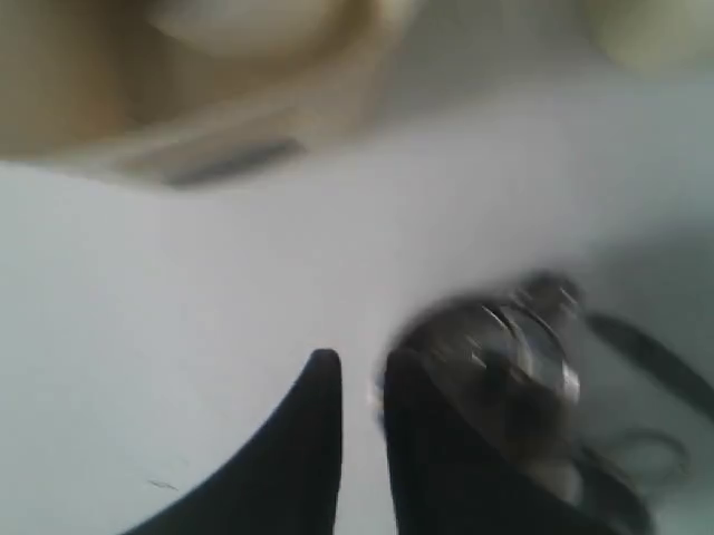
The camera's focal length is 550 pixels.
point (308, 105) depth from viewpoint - 22.7 centimeters
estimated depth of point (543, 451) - 30.9 centimeters
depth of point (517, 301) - 32.0 centimeters
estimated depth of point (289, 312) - 32.3 centimeters
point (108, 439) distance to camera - 31.4 centimeters
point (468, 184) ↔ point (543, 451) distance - 15.8 centimeters
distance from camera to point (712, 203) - 32.6 centimeters
